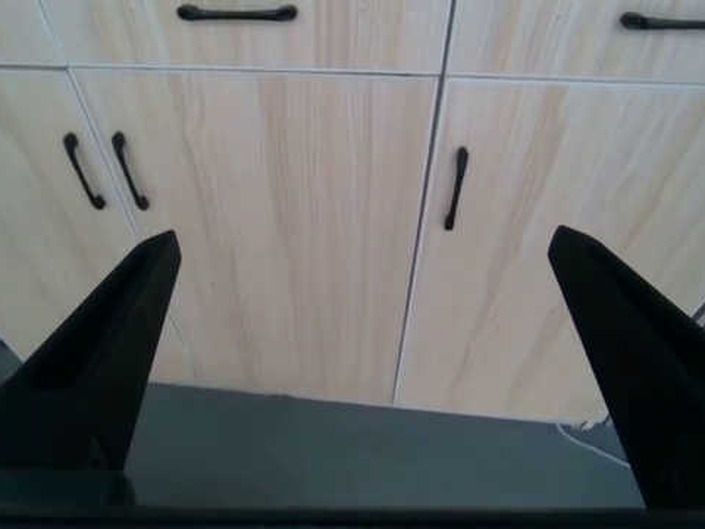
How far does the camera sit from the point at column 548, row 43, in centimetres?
About 45.8 cm from the camera.
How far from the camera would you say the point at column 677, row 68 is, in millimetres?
I'd estimate 470 mm.
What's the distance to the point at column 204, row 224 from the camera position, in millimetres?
Somewhere near 672 mm.
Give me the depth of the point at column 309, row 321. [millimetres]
It's about 834 mm away.
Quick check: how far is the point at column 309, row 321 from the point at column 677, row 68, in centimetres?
60.5 cm or so.
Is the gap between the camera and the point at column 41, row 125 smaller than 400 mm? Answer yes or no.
no
